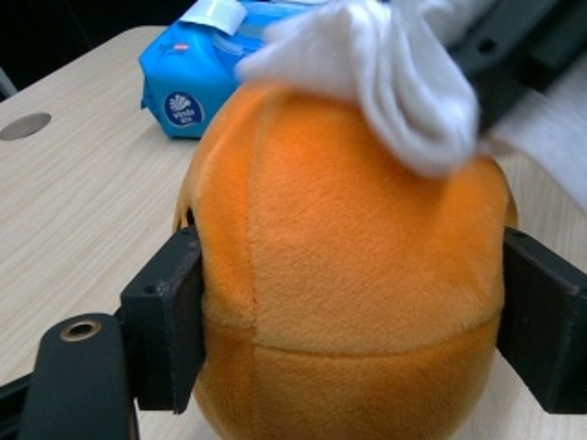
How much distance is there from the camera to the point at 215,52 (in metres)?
0.283

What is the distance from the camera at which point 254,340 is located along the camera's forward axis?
71 mm

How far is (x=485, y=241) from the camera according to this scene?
0.256ft

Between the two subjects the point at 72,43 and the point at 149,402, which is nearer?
the point at 149,402

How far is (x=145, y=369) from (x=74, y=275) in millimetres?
206

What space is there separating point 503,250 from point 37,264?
0.889ft

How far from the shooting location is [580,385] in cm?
6.8

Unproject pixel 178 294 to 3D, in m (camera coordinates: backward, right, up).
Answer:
(-0.069, -0.019, -0.013)

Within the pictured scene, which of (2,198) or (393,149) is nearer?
(393,149)

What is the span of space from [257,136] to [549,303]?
0.203ft

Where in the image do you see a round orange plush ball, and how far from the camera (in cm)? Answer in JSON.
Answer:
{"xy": [349, 266], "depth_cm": 7.0}

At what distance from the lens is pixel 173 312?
0.219 feet

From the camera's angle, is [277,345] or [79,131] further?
[79,131]

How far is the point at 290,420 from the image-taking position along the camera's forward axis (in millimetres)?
72

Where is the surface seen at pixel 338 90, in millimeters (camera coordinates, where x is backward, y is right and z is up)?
(-78, 9, 26)

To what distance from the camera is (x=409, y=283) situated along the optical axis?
70 mm

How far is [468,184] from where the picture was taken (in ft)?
0.257

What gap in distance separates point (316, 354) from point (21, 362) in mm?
206
